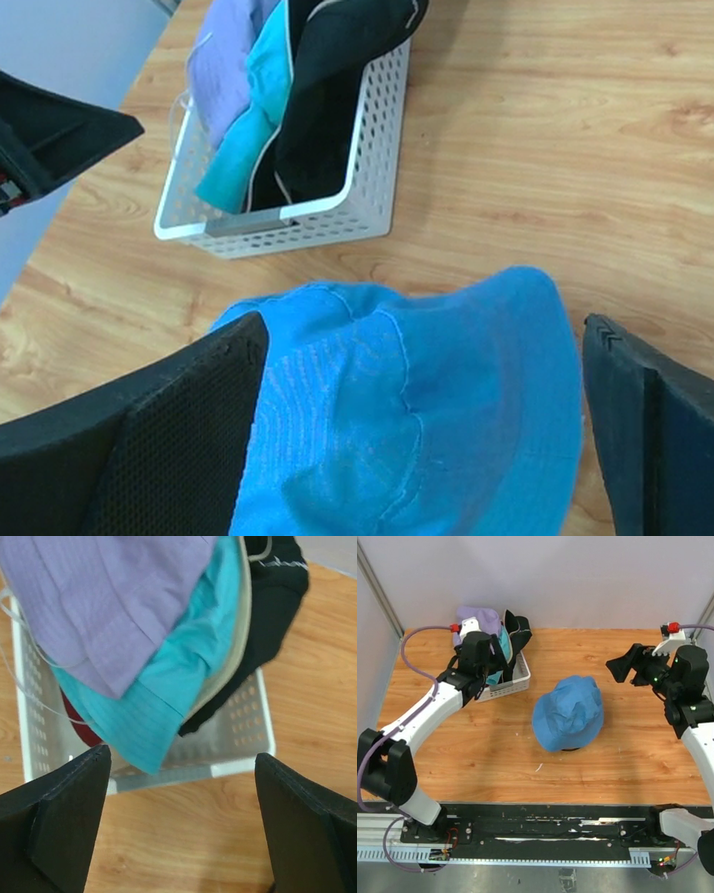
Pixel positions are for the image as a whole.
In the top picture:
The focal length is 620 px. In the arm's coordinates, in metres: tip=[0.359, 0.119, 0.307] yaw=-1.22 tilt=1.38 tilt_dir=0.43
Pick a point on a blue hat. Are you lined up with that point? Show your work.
Blue hat: at (422, 455)
Going straight down, the gripper lands at: (616, 486)
Error right in the picture ≈ -0.042 m
Error up in the picture ≈ -0.011 m, after correcting for the viewing angle (in raw pixels, the point is above the landing spot)
Picture right, in the arm's axes = (cos(yaw), sin(yaw)) = (cos(-1.22), sin(-1.22)) = (0.344, -0.939)
Picture up, in the arm's axes = (-sin(yaw), cos(yaw)) = (0.939, 0.344)
Move = error right × picture right + error up × picture up = -0.042 × (0.344, -0.939) + (-0.011) × (0.939, 0.344) = (-0.025, 0.036) m
New position = tip + move = (0.359, 0.119) + (-0.025, 0.036) = (0.334, 0.155) m
Distance to move = √((-0.025)² + 0.036²) = 0.044 m
Lined up (within 0.02 m)? 0.044 ≥ 0.02, so no
